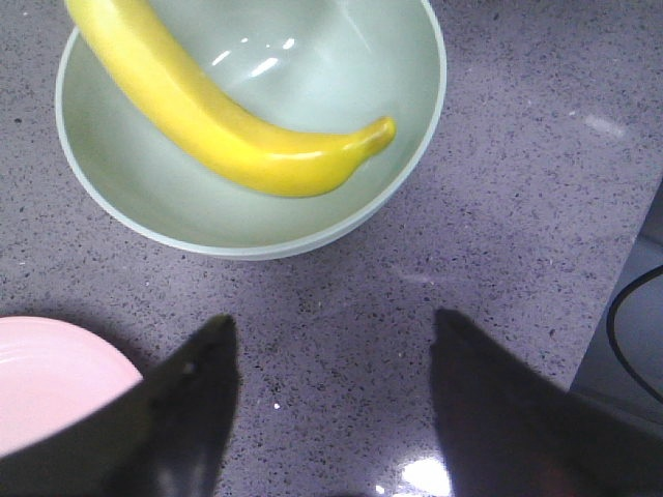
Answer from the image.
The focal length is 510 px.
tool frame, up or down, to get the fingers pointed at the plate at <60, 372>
down
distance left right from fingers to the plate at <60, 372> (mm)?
left 153 millimetres
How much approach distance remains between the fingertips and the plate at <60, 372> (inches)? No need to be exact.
roughly 6 inches
